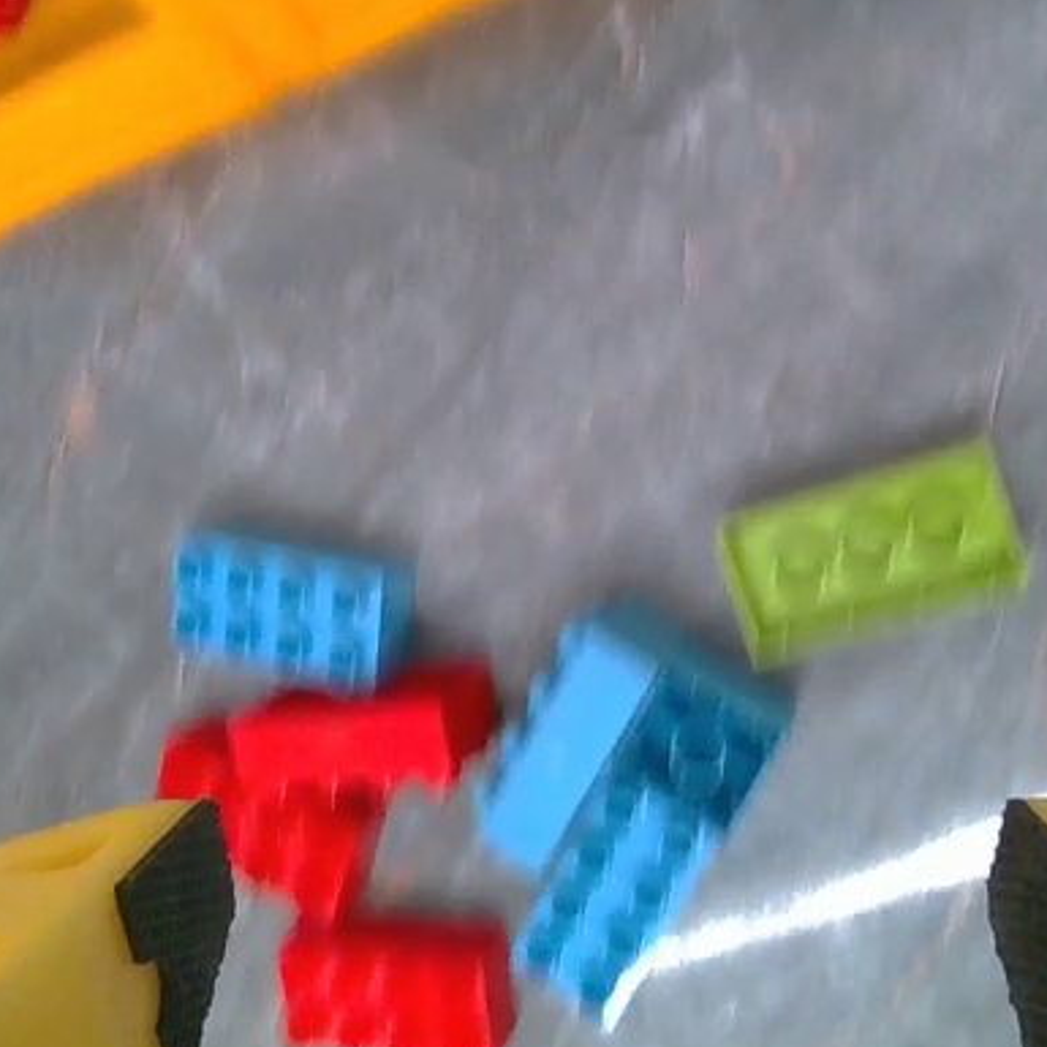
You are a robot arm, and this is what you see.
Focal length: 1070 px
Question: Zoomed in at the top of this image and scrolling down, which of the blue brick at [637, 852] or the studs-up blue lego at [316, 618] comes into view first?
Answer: the studs-up blue lego

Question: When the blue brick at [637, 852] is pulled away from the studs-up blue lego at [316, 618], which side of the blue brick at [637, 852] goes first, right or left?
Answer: right

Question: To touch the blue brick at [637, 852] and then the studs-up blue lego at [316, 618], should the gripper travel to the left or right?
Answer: left

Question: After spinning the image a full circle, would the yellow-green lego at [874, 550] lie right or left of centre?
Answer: right

